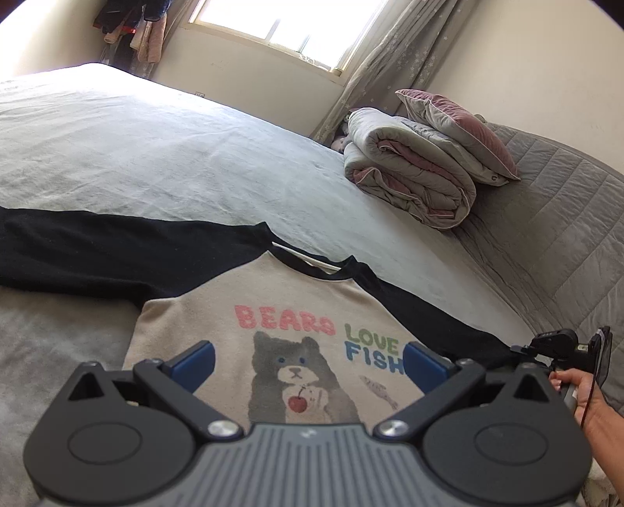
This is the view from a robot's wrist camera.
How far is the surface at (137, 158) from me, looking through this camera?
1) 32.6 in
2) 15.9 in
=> 2) 15.9 in
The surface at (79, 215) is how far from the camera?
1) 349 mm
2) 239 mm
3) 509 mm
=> 2) 239 mm
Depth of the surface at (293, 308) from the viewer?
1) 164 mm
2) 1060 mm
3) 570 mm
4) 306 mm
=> 4) 306 mm
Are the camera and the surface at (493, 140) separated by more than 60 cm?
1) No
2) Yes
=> 2) Yes
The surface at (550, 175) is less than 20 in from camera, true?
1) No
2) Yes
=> 1) No
